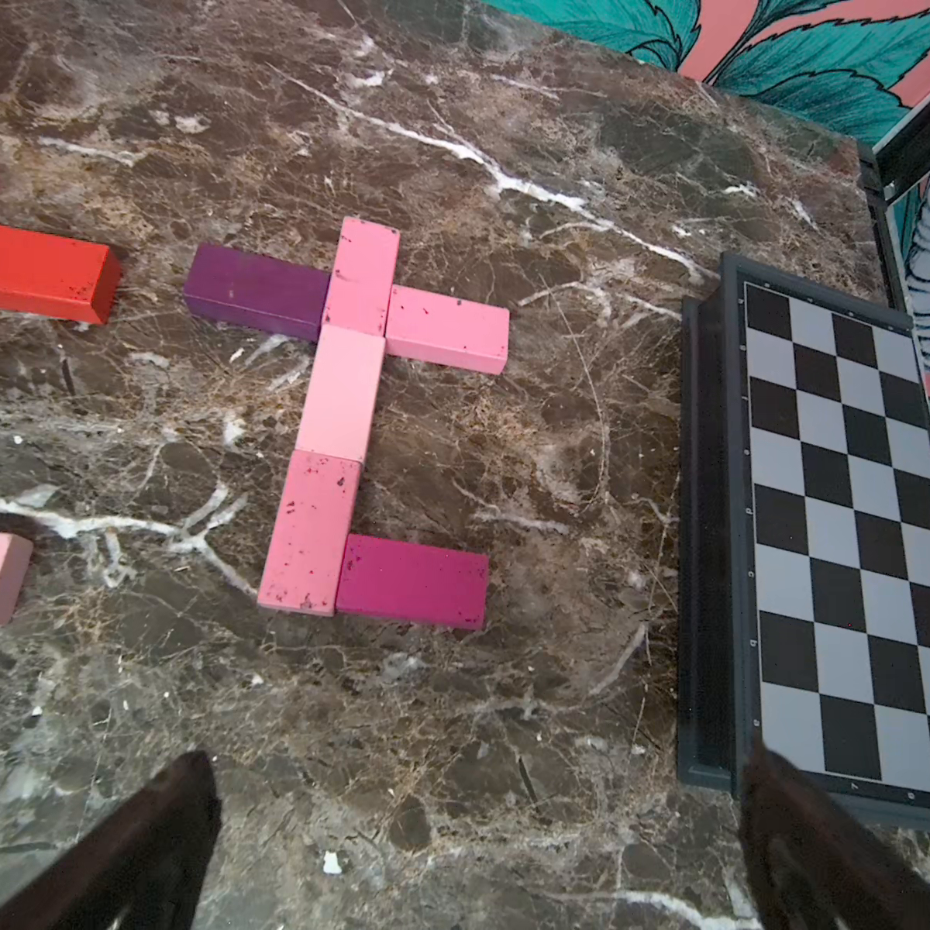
> Is the gripper going to be short of the magenta block at 406,583 even after moving 20 cm in the direction it points? Format: JSON
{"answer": false}
> Checking alignment with the black-and-white checkered board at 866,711: does the arm go left or right? Format: JSON
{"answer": "right"}
> What's the remaining forward stroke to the black-and-white checkered board (cm)? Format: JSON
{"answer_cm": 9.5}
> how far ahead along the gripper direction is the chessboard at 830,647
(in cm) Format: JSON
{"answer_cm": 11.0}
> Verify: TCP axis passes within 3 cm of the magenta block at 406,583. Format: JSON
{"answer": false}
